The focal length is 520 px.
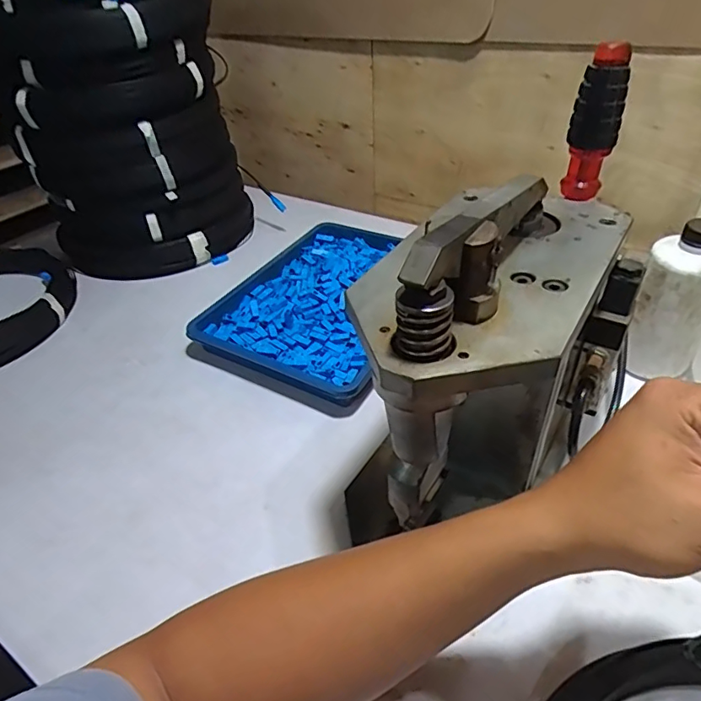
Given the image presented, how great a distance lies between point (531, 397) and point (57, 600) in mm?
396

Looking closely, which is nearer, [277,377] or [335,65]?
[277,377]

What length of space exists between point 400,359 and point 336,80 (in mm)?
811

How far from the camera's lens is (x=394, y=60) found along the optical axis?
2.783ft

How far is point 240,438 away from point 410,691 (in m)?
0.28

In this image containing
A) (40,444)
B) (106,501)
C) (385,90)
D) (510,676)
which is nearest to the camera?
(510,676)

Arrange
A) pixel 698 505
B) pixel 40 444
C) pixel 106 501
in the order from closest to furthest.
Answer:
pixel 698 505 → pixel 106 501 → pixel 40 444

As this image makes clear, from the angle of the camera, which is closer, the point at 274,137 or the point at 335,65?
the point at 335,65

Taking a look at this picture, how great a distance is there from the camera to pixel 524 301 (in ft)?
1.02

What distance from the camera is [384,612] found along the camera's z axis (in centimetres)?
25.8

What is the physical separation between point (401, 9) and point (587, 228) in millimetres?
629

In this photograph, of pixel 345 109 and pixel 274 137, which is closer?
pixel 345 109

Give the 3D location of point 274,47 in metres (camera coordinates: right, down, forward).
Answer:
(-0.140, -0.557, 0.963)

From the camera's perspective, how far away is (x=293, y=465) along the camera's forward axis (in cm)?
49.5

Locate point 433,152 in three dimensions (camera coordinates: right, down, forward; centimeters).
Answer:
(14.2, -34.0, 89.9)

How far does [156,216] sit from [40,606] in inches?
20.13

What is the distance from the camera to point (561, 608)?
0.38m

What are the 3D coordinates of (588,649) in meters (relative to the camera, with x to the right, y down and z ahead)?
(0.167, 0.210, 0.361)

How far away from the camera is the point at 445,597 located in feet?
0.84

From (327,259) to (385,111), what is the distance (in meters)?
0.34

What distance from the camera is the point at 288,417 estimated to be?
1.788 feet

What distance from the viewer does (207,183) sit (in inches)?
30.18

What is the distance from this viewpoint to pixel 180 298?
74.2 centimetres
